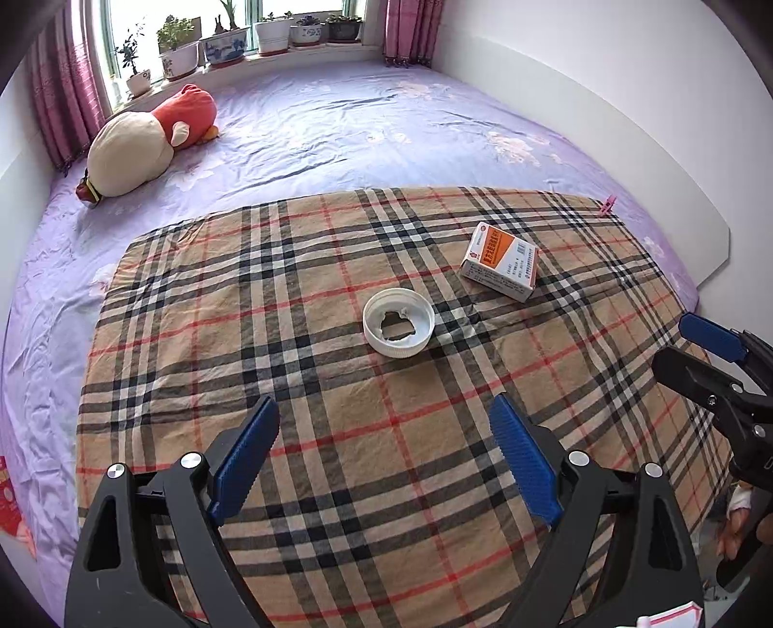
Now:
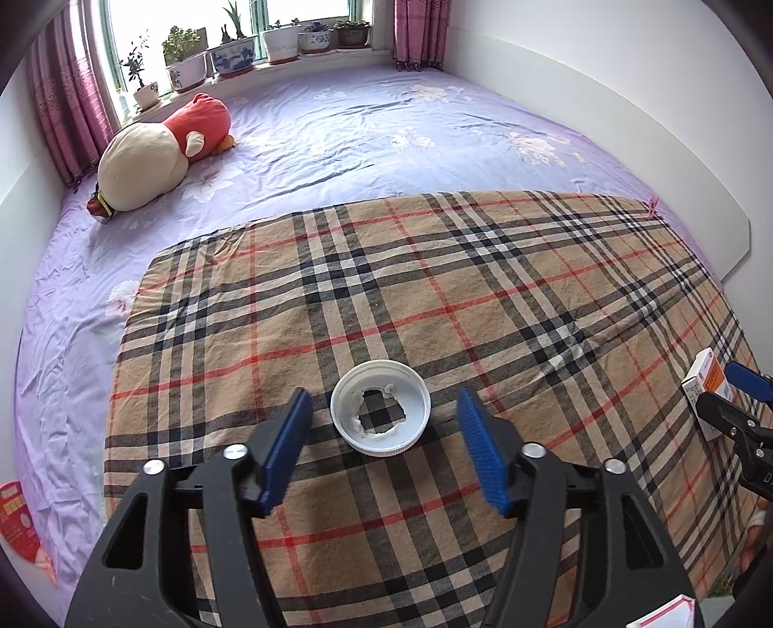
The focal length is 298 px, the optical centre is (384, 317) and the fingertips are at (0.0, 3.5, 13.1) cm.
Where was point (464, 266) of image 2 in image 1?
[374, 253]
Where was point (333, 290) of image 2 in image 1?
[261, 272]
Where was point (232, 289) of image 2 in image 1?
[187, 269]
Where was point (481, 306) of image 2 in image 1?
[381, 287]
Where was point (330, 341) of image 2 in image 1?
[251, 311]
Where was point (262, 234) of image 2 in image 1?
[216, 224]
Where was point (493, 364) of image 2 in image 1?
[380, 335]
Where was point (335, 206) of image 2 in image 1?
[278, 201]
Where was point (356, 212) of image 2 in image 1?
[294, 207]
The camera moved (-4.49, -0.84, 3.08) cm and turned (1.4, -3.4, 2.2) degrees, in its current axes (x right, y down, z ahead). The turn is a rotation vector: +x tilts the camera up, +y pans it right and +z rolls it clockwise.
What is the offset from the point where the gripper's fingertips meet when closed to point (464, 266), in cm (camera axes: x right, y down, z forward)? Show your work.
Same point in image 1: (374, 253)
Lens distortion: small
Without the rotation = (374, 253) rotated by (-1.4, 3.4, -2.2) degrees = (389, 261)
Shift in x = 389 - 464 = -75 px
Pixels from centre = 389 - 384 = 5 px
Depth = (focal length * move right - pixels from centre * move ahead) / shift = (298 * (-4.49) - 5 * 3.08) / (-75) = (-1338.02 - 15.4) / (-75) = -1353.42 / (-75) = 18.0 cm
Right of the camera: about 5.0 cm
Down from the camera: about -3.2 cm
From the fingertips = (right, down, depth) - fingertips = (5.0, -3.2, 18.0) - (0.0, 3.5, 13.1) = (5.0, -6.7, 4.9) cm
If I closed now, would that point be between the fingertips? no
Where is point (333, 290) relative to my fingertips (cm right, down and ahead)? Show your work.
Same point in image 1: (261, 272)
Lens distortion: too large to triangulate
Estimated depth: about 16.2 cm
Right of the camera = (x - centre x) * depth / focal length = (333 - 384) * 16.2 / 298 = -2.8 cm
Down from the camera = (y - centre y) * depth / focal length = (290 - 317) * 16.2 / 298 = -1.5 cm
From the fingertips = (right, down, depth) - fingertips = (-2.8, -1.5, 16.2) - (0.0, 3.5, 13.1) = (-2.8, -5.0, 3.1) cm
If I closed now, would that point be between the fingertips? no
